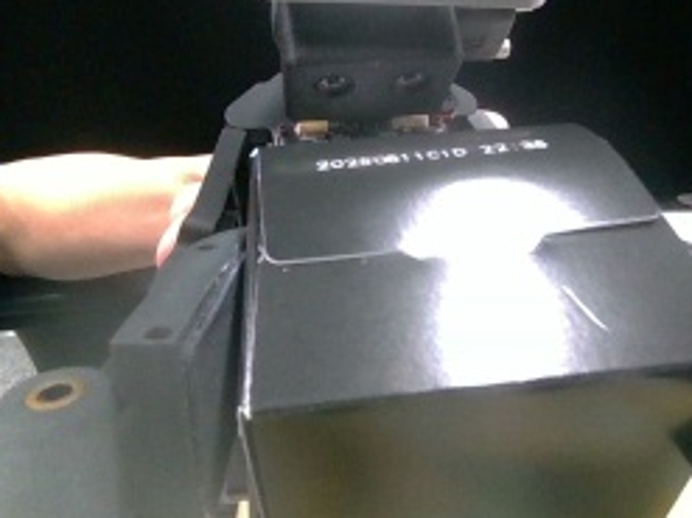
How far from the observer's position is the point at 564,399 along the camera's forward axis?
65 mm

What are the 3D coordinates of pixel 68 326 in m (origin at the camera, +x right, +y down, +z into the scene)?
(-0.200, 0.048, 0.455)

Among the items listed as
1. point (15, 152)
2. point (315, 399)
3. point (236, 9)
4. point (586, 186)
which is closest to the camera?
point (315, 399)

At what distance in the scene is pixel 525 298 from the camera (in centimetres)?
7.1

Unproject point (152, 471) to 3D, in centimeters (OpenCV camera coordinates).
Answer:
(-2.1, 2.4, 7.0)

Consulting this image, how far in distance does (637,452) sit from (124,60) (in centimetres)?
129.9

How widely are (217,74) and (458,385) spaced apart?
1.266 metres

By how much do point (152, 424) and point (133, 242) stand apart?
0.372 metres

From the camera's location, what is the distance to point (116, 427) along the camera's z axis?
6.4 centimetres

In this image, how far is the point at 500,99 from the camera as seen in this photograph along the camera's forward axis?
1286mm

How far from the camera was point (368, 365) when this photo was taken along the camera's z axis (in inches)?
2.56

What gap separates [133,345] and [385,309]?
0.092 ft

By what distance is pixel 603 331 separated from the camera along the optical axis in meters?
0.068

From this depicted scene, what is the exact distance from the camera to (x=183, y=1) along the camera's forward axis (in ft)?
3.737

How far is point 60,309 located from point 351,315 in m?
0.410

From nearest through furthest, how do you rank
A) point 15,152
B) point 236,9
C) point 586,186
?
1. point 586,186
2. point 236,9
3. point 15,152

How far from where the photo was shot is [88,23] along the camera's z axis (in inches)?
45.69

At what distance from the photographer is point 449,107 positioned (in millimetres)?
178

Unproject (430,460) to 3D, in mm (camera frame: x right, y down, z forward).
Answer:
(10, 23, 70)

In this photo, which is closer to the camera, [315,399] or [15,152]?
[315,399]

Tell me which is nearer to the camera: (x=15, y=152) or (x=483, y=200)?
(x=483, y=200)

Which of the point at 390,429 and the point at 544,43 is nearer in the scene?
the point at 390,429

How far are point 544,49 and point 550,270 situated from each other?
1.291 m
